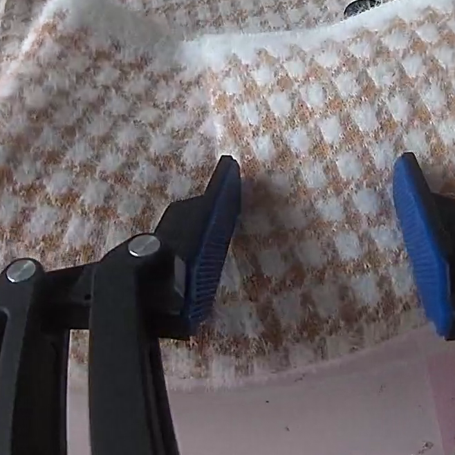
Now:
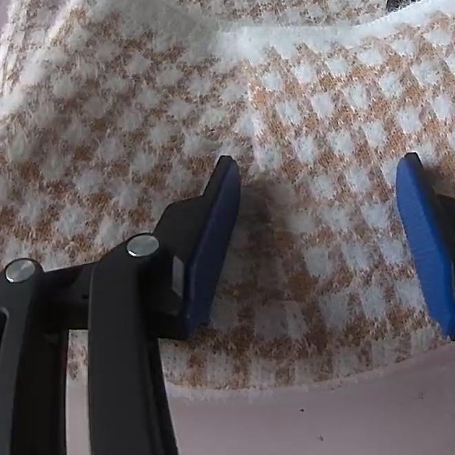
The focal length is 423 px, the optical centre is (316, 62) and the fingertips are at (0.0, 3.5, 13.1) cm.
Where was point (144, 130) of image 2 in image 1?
[112, 134]
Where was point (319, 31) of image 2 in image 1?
[278, 36]
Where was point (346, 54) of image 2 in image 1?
[304, 57]
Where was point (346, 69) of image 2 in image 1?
[303, 70]
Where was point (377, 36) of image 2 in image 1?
[335, 40]
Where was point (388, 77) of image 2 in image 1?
[344, 77]
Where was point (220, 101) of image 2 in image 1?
[186, 106]
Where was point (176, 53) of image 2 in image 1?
[143, 63]
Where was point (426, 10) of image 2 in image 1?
[385, 15]
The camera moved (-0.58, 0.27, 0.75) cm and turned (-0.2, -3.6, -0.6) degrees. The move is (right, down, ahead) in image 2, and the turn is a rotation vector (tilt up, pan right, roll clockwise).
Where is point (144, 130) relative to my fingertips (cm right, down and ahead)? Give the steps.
Same point in image 1: (112, 134)
Lens distortion: too large to triangulate
Depth by eye ≈ 12.5 cm
Right of the camera ≈ -5.5 cm
Down from the camera ≈ 2.1 cm
From the fingertips = (right, down, depth) - fingertips = (-5.5, 2.1, 12.5) - (0.0, 3.5, 13.1) = (-5.5, -1.4, -0.6) cm
Is that point where the fingertips would close? no
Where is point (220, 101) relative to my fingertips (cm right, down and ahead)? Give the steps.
Same point in image 1: (186, 106)
Lens distortion: small
Corrected for the turn = (186, 106) rotated by (0.2, 3.6, 0.6) degrees = (214, 103)
Disparity in x = 214 - 220 = -6 px, too small to triangulate
Depth by eye ≈ 13.7 cm
Right of the camera = (x - centre x) * depth / focal length = (220 - 316) * 13.7 / 423 = -3.1 cm
Down from the camera = (y - centre y) * depth / focal length = (101 - 62) * 13.7 / 423 = 1.3 cm
From the fingertips = (right, down, depth) - fingertips = (-3.1, 1.3, 13.7) - (0.0, 3.5, 13.1) = (-3.1, -2.2, 0.6) cm
Is that point where the fingertips would close? no
